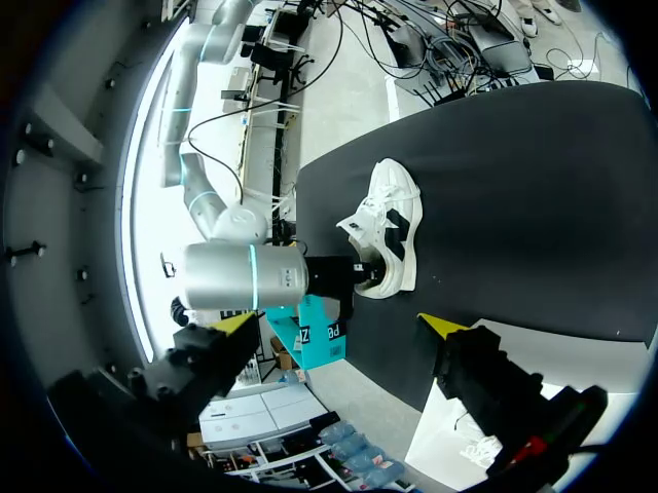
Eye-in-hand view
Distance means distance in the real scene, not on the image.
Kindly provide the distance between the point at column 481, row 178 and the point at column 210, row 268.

About 435 mm.

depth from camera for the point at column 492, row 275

About 284 mm.

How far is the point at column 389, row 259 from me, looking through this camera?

About 386 mm.

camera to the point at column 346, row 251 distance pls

About 633 mm.

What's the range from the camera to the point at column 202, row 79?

About 2375 mm.

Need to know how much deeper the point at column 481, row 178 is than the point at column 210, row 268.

About 44 mm.

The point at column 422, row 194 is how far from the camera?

About 404 mm.

